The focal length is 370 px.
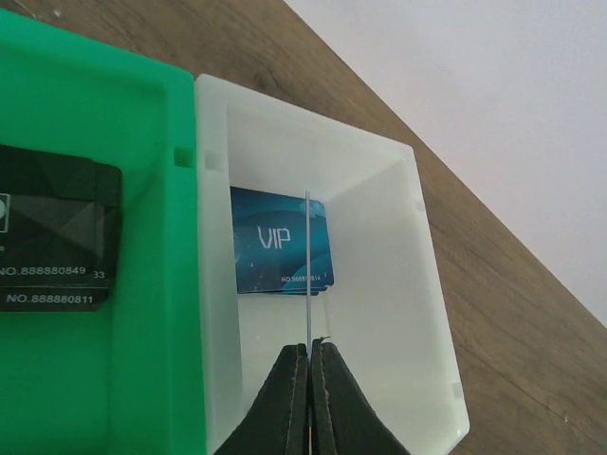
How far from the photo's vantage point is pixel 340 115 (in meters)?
0.301

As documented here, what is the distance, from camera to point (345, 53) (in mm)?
324

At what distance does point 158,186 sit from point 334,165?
0.103m

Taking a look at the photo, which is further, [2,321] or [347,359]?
[347,359]

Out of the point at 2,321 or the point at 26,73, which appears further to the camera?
the point at 2,321

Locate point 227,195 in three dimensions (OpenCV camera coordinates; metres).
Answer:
(-0.027, -0.012, 0.125)

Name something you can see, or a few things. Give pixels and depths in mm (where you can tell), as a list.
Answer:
- thin card (308, 275)
- white tray (379, 314): 201 mm
- green tray (96, 95): 123 mm

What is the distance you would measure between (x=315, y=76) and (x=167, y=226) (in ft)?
0.749

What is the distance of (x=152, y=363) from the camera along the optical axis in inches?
4.33

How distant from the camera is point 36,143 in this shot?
0.473 ft

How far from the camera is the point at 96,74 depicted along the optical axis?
11.5 centimetres

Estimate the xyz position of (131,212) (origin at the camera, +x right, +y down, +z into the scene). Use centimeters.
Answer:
(-7.4, -0.8, 15.5)

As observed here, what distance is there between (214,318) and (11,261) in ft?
0.273

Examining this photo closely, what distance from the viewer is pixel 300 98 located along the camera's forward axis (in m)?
0.278

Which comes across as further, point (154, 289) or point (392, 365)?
point (392, 365)

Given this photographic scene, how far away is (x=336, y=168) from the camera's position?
0.662ft

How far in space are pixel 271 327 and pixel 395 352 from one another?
0.221ft

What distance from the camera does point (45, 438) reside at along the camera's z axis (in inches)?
5.40
